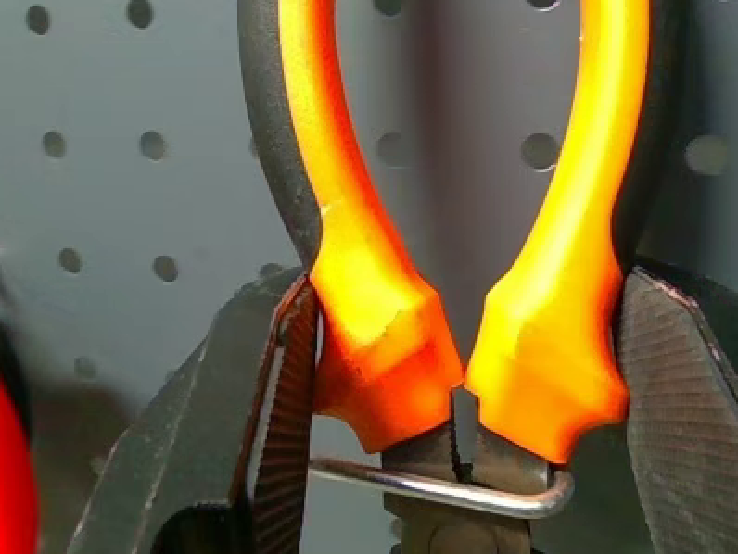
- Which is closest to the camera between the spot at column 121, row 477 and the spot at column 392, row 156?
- The spot at column 121, row 477 is nearer the lens.
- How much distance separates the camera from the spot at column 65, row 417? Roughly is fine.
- It's roughly 7 inches from the lens.
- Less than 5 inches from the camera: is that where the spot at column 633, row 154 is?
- Yes
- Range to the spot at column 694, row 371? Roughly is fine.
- Close to 3 inches.
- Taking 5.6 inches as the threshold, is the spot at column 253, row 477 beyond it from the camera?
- No
